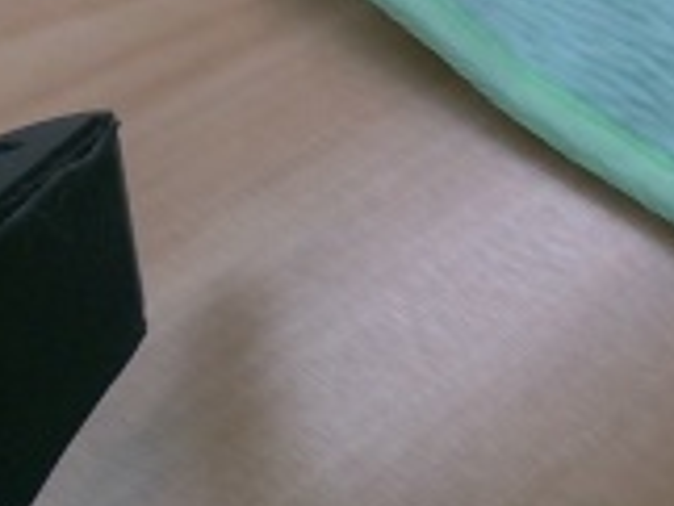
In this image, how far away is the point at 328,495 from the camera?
4.34 inches

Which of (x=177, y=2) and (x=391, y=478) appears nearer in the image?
(x=391, y=478)

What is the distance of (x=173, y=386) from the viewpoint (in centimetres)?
11.7

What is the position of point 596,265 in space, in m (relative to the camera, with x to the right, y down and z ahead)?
(0.033, 0.002, 0.112)

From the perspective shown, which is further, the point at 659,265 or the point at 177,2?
the point at 177,2

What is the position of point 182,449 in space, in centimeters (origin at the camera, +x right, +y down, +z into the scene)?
(-1.7, 2.3, 11.5)

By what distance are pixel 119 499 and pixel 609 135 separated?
0.074 meters

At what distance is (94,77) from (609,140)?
2.82 inches

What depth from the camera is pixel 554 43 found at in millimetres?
123

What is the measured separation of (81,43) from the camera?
13.5 centimetres

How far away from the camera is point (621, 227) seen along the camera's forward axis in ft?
0.371

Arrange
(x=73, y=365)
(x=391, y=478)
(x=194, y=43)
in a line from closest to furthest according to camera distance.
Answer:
1. (x=73, y=365)
2. (x=391, y=478)
3. (x=194, y=43)

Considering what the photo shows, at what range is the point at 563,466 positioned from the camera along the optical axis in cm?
10.6

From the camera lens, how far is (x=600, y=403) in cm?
10.7

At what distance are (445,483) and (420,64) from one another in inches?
2.18

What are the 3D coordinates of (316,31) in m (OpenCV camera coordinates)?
(-0.003, -0.032, 0.130)

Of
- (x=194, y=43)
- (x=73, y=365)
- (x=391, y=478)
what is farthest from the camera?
(x=194, y=43)

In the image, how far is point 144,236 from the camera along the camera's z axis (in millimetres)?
124

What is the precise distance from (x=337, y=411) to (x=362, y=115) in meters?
0.039

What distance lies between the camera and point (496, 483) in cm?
10.7

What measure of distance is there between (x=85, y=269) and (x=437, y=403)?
46mm

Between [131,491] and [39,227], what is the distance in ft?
0.156

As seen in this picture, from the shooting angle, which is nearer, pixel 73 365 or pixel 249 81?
pixel 73 365
